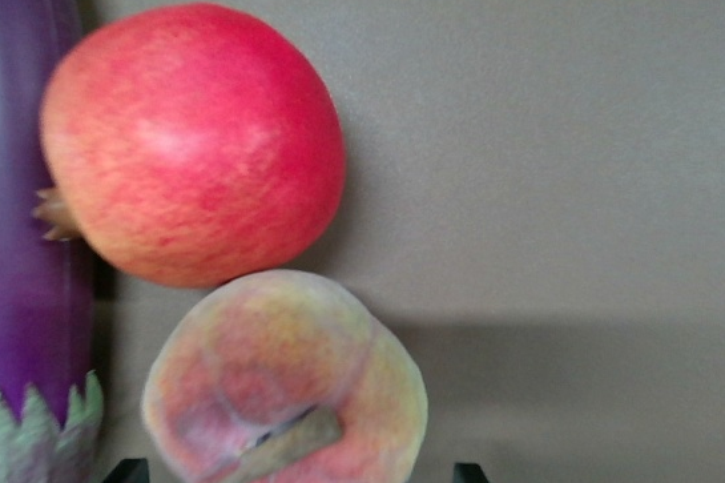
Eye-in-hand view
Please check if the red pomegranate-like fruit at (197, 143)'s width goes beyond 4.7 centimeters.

yes

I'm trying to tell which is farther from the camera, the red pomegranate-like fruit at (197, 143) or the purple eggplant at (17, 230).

the purple eggplant

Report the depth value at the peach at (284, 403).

11.9 centimeters

